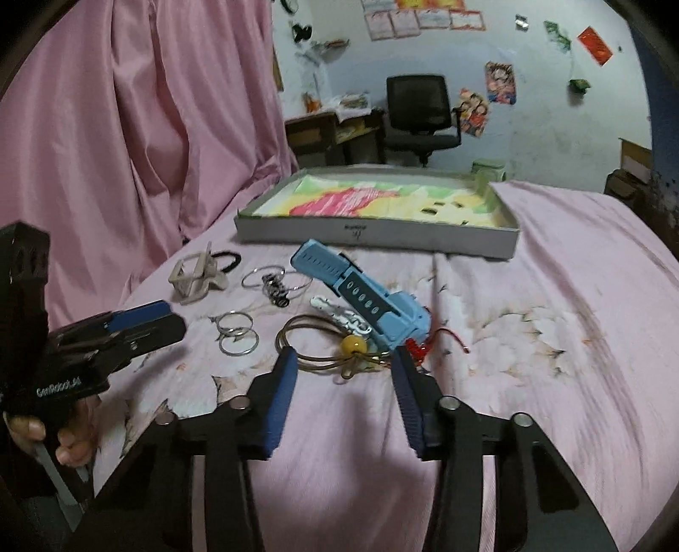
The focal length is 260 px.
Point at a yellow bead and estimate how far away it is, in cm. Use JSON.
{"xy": [354, 345], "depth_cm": 16.6}
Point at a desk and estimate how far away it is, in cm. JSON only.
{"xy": [322, 131], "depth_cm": 95.8}
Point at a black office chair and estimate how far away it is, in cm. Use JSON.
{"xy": [419, 111], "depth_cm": 148.4}
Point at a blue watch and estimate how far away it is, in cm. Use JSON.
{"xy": [374, 297], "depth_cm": 16.3}
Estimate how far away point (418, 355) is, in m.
0.163
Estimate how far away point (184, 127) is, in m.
0.468
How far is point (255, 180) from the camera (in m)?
0.931
